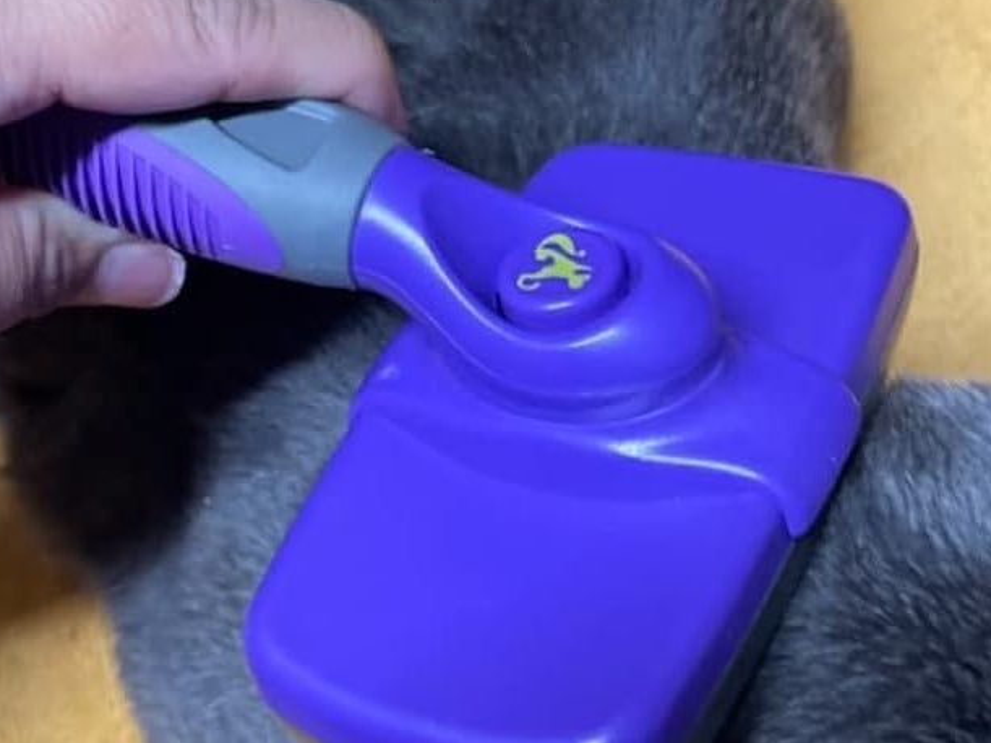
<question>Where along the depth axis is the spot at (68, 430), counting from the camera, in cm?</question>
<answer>67.2 centimeters</answer>
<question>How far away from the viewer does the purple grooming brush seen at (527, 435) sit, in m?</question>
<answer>0.522 meters</answer>
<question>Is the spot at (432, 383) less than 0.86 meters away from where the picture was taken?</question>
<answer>Yes</answer>
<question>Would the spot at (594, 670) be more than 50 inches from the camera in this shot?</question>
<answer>No</answer>
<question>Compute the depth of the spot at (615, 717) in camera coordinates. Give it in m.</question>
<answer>0.493 meters</answer>
